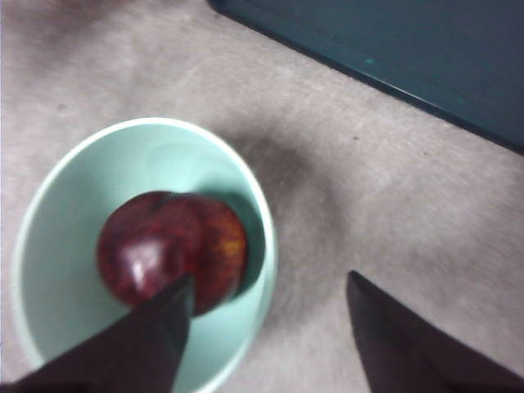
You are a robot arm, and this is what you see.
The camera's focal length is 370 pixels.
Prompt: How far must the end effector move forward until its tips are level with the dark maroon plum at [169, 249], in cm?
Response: about 2.1cm

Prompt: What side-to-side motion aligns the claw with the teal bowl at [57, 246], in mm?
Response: left: 99mm

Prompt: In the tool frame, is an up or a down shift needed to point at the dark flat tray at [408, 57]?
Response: up

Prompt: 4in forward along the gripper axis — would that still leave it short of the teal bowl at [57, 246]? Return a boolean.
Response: false

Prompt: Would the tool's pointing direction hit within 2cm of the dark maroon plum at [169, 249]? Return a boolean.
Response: false

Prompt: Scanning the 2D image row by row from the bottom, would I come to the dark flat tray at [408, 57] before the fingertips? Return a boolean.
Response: false

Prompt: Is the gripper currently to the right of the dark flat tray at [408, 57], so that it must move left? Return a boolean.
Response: false

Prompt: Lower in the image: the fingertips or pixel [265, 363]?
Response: pixel [265, 363]

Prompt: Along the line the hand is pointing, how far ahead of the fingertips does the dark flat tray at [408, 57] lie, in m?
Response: about 0.097m

